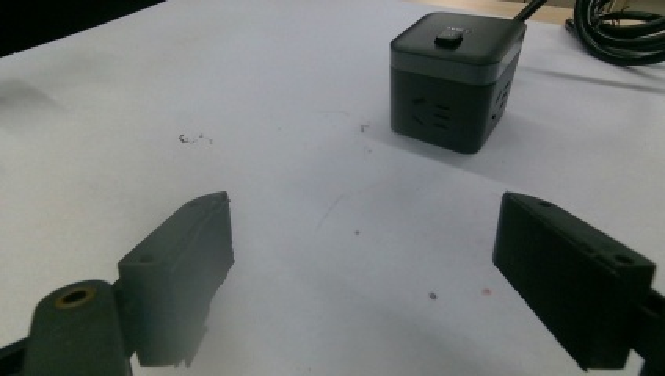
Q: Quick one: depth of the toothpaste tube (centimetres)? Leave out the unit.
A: No toothpaste tube in view.
